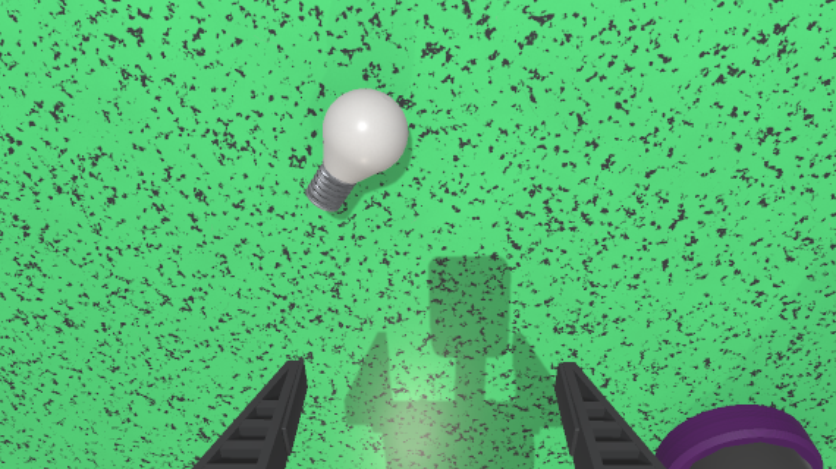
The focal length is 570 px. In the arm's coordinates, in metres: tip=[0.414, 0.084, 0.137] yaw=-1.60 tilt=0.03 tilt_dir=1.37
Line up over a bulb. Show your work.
Bulb: at (357, 144)
Spot straight below the gripper: (443, 154)
Error right in the image ≈ -0.032 m
Error up in the image ≈ 0.019 m
Image right, in the arm's axes = (cos(yaw), sin(yaw)) = (cos(-1.60), sin(-1.60)) = (-0.029, -1.000)
Image up, in the arm's axes = (-sin(yaw), cos(yaw)) = (1.000, -0.029)
Move = error right × image right + error up × image up = -0.032 × (-0.029, -1.000) + 0.019 × (1.000, -0.029) = (0.020, 0.031) m
Goal = tip + move = (0.414, 0.084) + (0.020, 0.031) = (0.434, 0.115) m
Length of the move = √(0.020² + 0.031²) = 0.037 m
Lined up before moving (within 0.02 m)? 0.037 ≥ 0.02, so no
